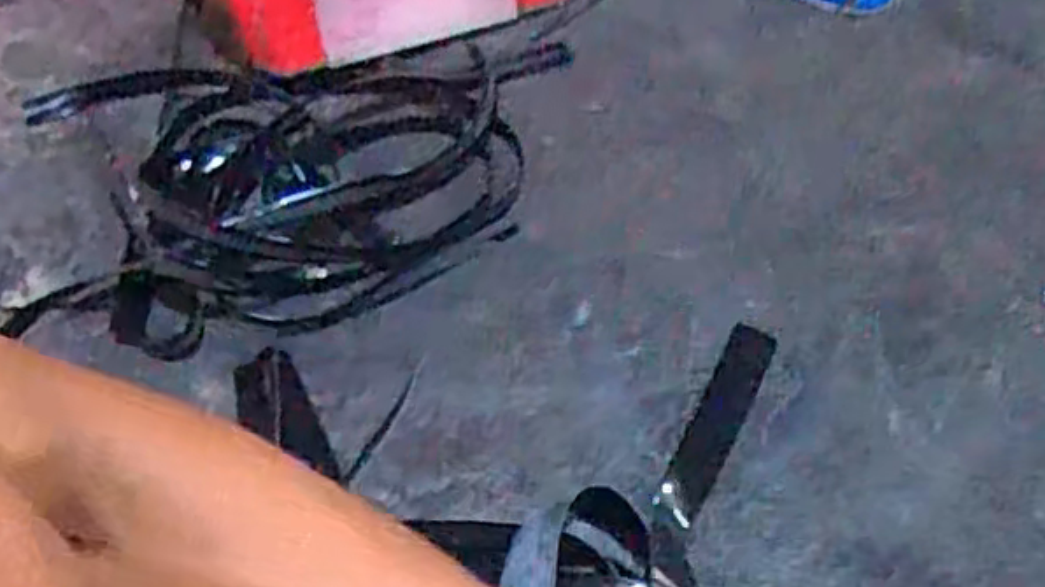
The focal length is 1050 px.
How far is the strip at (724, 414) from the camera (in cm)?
57.1
